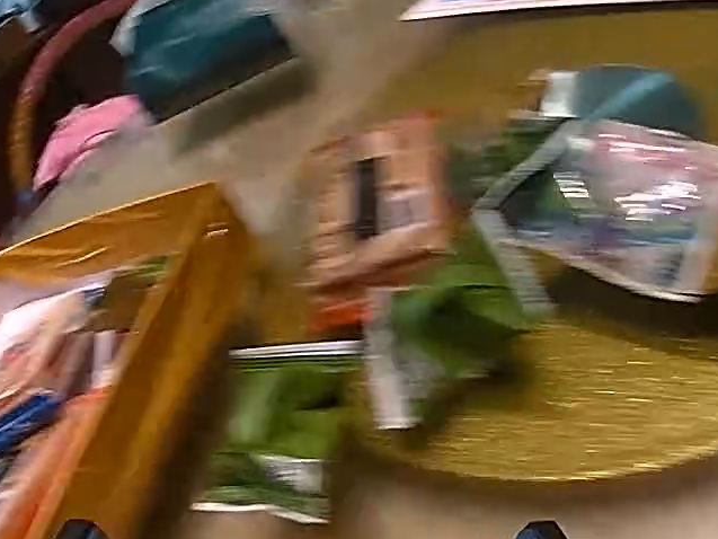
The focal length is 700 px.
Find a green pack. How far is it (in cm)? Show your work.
Location: (281, 436)
Endpoints: (260, 509), (294, 345)
Size in the image = √((294 − 260)² + (509 − 345)²) = 167 px
Physical size ≈ 5.5 cm
Depth = focal length × physical size / size in the image = 700 × 5.5 / 167 = 23.1 cm
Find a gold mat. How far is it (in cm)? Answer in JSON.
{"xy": [636, 408], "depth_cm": 19.1}
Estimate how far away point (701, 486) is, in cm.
18.1
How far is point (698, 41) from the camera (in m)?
0.279
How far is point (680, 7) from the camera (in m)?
0.304
